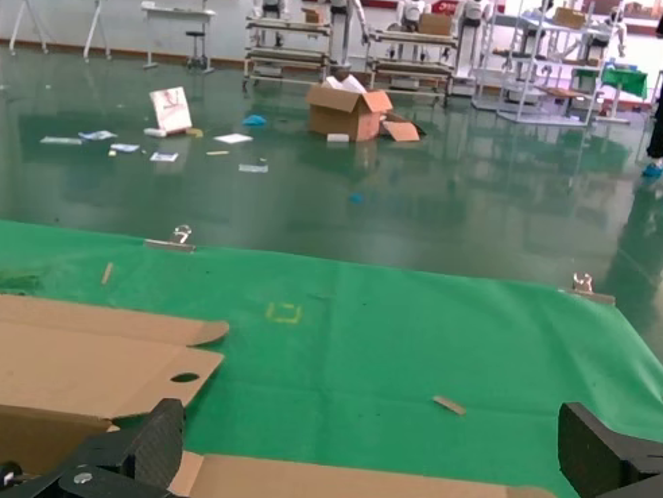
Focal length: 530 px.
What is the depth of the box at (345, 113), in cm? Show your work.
Actual size ≈ 58.5 cm
Endpoints: (310, 110), (380, 117)
Size in pixels = √((380 - 310)² + (117 - 110)²) = 70 px
Distance = focal length × actual size / size in pixels = 530 × 58.5 / 70 = 442.9 cm
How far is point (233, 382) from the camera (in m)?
0.508
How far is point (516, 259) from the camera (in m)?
2.485
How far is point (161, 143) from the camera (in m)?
3.855
